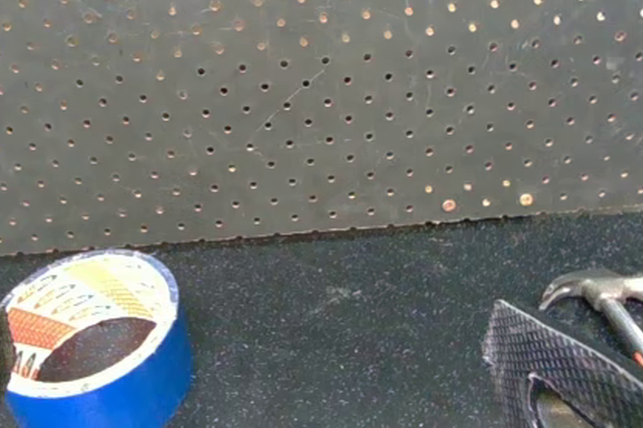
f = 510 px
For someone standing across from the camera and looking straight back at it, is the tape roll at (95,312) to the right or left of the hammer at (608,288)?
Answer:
right
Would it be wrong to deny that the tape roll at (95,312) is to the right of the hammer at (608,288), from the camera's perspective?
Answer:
no
